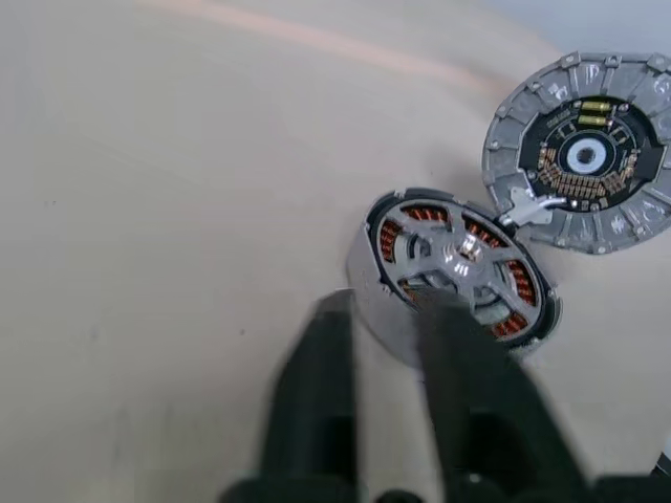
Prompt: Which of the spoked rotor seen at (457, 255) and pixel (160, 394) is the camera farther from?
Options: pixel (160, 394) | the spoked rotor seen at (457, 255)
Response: the spoked rotor seen at (457, 255)

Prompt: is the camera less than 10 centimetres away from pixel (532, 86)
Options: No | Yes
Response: No

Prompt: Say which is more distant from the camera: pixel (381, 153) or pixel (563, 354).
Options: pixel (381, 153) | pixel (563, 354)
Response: pixel (381, 153)

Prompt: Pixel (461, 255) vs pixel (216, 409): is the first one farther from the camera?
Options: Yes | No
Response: Yes

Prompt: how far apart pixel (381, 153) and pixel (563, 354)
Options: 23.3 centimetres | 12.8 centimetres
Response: 12.8 centimetres

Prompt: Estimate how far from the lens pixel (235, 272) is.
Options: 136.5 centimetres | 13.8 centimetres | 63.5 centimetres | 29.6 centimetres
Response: 13.8 centimetres

